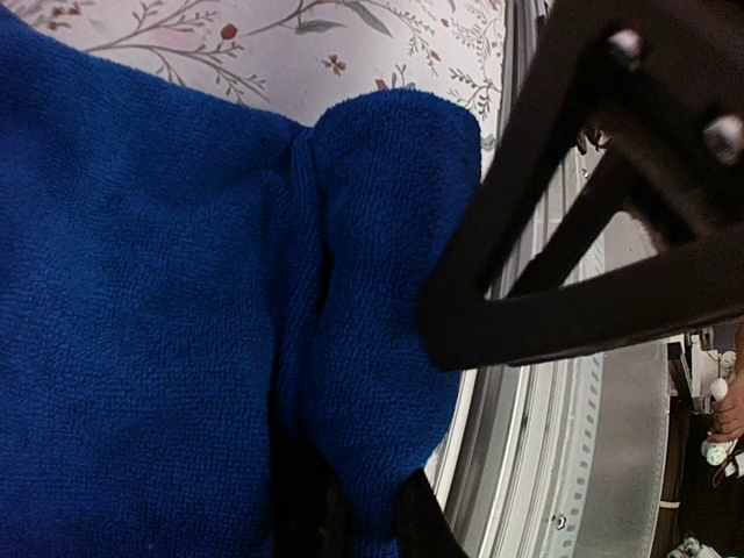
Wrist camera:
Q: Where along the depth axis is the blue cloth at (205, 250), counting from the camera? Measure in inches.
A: 3.3 in
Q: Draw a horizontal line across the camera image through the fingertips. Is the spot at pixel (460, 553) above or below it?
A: Below
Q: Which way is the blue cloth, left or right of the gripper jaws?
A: Left
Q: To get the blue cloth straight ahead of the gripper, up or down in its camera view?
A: Up
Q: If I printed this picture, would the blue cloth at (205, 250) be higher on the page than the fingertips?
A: Yes
